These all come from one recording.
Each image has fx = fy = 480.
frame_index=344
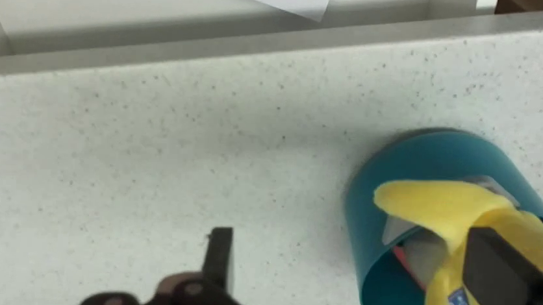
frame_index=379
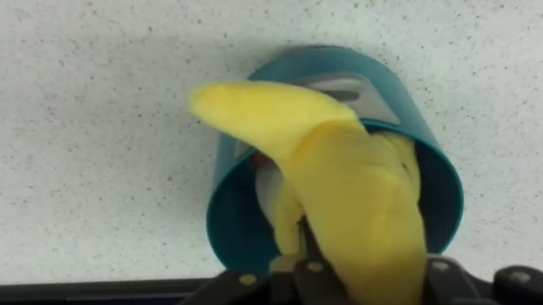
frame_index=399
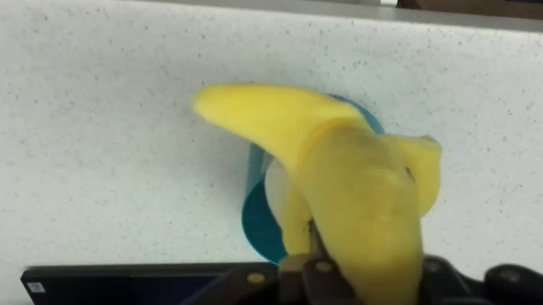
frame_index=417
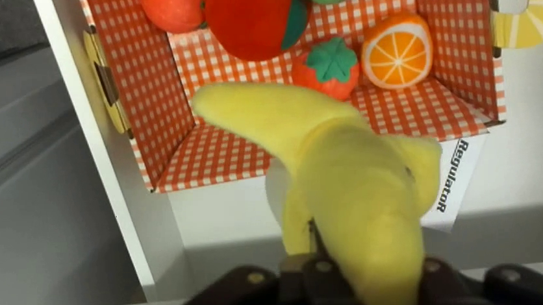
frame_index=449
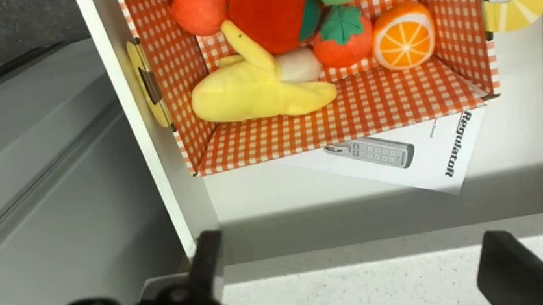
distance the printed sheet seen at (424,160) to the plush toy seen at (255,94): 199 mm
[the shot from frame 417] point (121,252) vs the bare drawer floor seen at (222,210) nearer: The bare drawer floor seen at (222,210)
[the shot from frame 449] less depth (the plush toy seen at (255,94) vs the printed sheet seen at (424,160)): The plush toy
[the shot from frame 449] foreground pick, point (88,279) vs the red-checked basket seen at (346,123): The red-checked basket seen at (346,123)
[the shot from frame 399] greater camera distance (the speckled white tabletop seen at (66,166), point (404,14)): The speckled white tabletop seen at (66,166)
